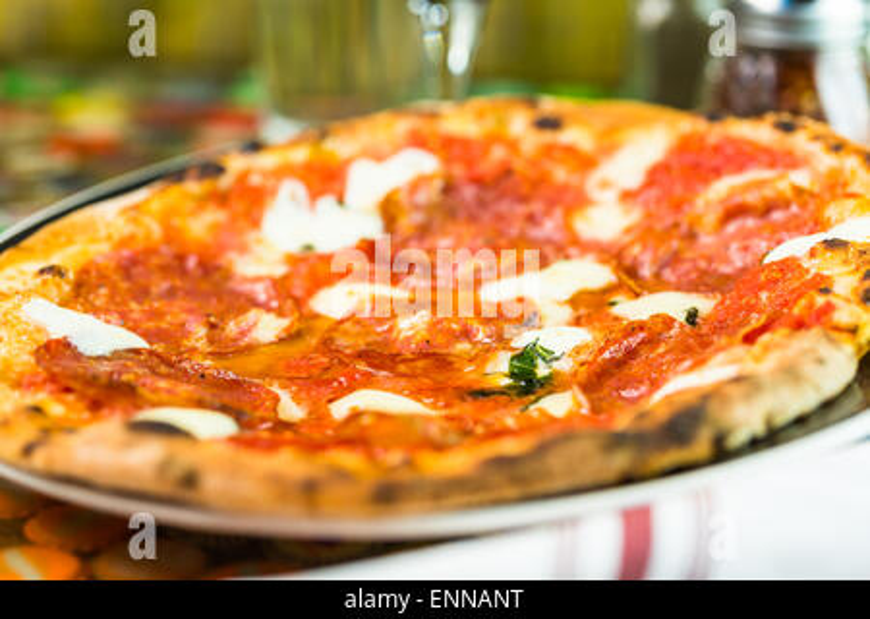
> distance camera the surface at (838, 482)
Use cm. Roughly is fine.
Approx. 54cm.
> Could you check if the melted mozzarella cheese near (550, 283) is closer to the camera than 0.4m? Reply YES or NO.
NO.
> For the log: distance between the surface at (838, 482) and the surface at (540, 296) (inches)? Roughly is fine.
Approx. 5in.
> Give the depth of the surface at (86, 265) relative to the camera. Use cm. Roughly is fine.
Approx. 65cm.
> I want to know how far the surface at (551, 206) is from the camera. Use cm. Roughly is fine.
Approx. 72cm.
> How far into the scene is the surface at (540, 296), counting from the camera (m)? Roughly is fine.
Approx. 0.64m.
